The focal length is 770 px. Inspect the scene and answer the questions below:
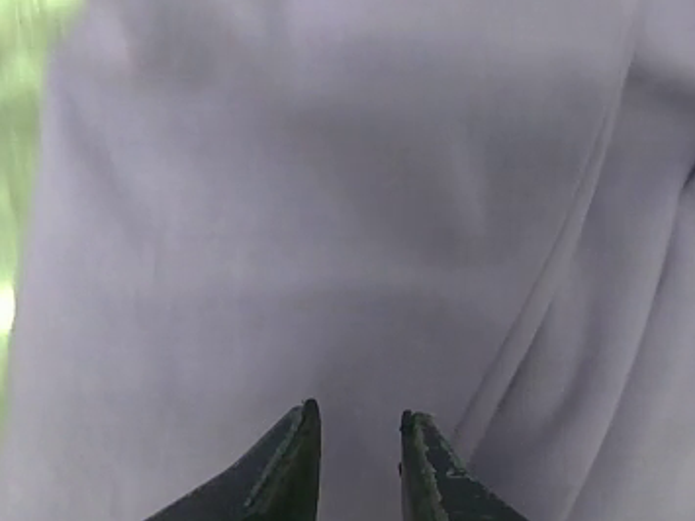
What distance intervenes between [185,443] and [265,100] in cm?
7.0

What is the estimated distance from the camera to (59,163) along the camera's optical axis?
144 millimetres

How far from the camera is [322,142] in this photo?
5.80 inches

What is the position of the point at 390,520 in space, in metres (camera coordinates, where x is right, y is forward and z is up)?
(0.010, 0.169, -0.059)

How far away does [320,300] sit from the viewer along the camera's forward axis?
153 mm

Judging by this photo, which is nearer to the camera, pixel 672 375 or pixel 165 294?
pixel 165 294

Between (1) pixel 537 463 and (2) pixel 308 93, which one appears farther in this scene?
(1) pixel 537 463

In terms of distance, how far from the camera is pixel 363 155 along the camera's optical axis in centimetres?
14.9

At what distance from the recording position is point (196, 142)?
14.5cm

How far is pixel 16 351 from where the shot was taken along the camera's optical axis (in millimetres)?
150

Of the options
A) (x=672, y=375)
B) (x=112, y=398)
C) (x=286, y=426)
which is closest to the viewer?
(x=286, y=426)

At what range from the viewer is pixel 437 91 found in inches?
5.86

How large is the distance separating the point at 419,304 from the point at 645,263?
0.172 feet

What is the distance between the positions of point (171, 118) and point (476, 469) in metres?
0.099

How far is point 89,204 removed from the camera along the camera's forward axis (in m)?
0.146

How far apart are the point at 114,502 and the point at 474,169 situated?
0.332 feet

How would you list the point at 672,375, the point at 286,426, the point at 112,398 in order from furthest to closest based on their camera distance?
1. the point at 672,375
2. the point at 112,398
3. the point at 286,426

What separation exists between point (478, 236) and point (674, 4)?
0.060 m

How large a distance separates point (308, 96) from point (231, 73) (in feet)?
0.047

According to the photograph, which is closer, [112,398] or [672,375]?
[112,398]

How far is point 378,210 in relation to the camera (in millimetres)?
152

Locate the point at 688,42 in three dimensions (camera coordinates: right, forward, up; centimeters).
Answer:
(6.9, 15.6, 4.4)

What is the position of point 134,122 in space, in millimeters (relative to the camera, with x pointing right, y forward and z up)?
(-38, 144, 25)
